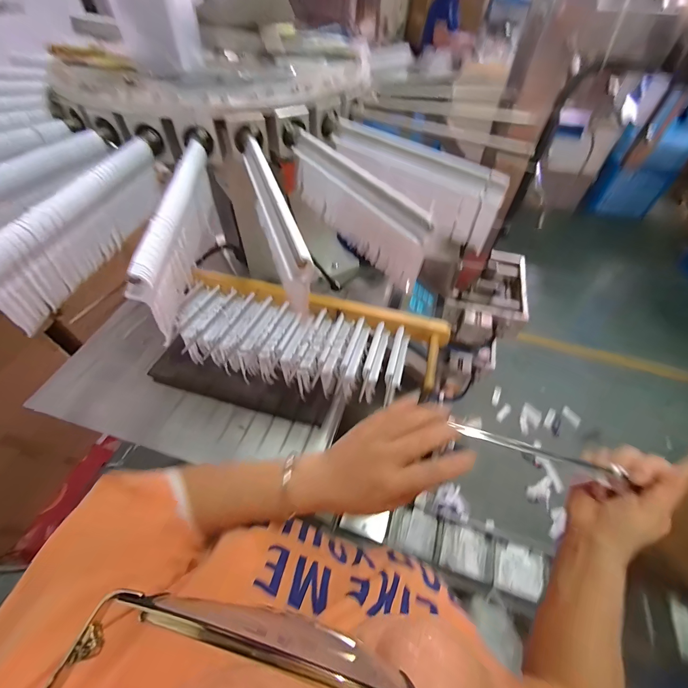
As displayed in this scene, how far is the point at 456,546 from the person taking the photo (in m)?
0.94

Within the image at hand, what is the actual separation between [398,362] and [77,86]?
1.535 ft

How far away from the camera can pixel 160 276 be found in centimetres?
23.1

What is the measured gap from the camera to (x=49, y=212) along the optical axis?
247mm

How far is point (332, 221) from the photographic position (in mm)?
368

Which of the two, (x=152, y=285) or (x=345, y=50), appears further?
(x=345, y=50)

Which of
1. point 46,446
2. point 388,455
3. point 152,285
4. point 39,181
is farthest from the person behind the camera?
point 46,446

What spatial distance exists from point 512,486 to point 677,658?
531 mm

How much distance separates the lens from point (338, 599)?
257mm

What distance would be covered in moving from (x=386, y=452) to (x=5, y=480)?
1.61m

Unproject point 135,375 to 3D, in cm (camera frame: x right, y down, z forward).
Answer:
(-34.5, 5.3, 53.0)

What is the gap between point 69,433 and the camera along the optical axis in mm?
1296

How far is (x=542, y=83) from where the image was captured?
473 mm

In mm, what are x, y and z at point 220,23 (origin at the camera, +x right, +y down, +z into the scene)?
(-168, -435, 434)

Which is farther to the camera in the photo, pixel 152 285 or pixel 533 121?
pixel 533 121

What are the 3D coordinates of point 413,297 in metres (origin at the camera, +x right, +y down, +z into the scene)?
(0.153, -0.103, 0.710)

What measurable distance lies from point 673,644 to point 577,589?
3.131 ft

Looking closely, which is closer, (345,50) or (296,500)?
(296,500)

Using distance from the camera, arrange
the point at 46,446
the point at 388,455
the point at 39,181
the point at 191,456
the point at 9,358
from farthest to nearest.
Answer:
the point at 46,446 → the point at 9,358 → the point at 191,456 → the point at 39,181 → the point at 388,455

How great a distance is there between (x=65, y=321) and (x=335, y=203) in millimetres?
1253

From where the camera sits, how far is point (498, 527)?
1238mm

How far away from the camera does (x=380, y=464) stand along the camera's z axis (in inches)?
10.81

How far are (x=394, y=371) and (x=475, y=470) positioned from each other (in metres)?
1.18
